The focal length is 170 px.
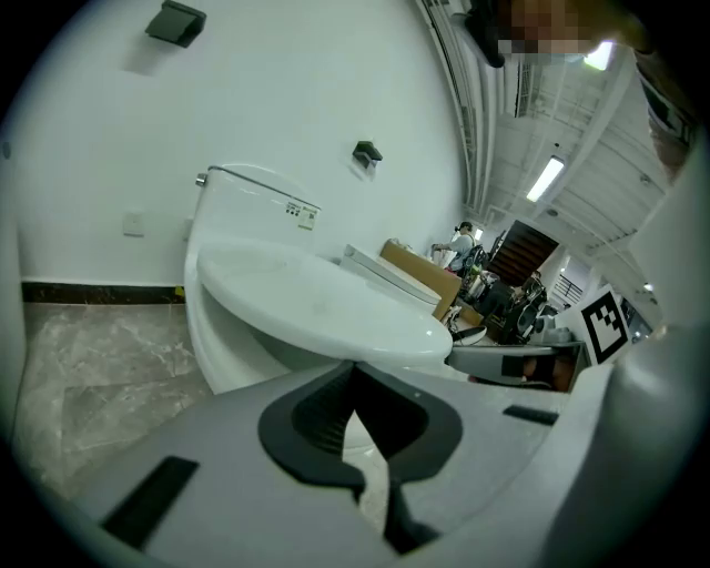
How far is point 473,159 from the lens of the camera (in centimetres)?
209.5

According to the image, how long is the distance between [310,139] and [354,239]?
766 mm

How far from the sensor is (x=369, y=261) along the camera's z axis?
97.6 cm

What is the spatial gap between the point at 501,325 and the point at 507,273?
83.51 inches

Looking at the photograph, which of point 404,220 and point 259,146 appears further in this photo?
point 404,220

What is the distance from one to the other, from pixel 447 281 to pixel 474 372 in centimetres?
144.0

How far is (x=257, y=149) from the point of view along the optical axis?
20.93 inches

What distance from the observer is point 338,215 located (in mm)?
1059

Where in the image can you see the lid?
(312, 298)

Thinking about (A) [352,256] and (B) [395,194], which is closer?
(A) [352,256]

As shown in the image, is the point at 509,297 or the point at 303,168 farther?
the point at 509,297

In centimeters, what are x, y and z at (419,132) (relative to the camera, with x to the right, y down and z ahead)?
(59.6, -135.7, 116.9)

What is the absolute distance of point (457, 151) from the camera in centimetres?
195.1

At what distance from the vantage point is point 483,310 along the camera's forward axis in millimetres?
3105

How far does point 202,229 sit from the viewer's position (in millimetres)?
311

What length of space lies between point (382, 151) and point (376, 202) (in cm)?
38.9

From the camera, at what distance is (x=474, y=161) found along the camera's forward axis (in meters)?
2.135

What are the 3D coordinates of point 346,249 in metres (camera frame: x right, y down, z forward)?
(-0.053, -0.211, 1.094)
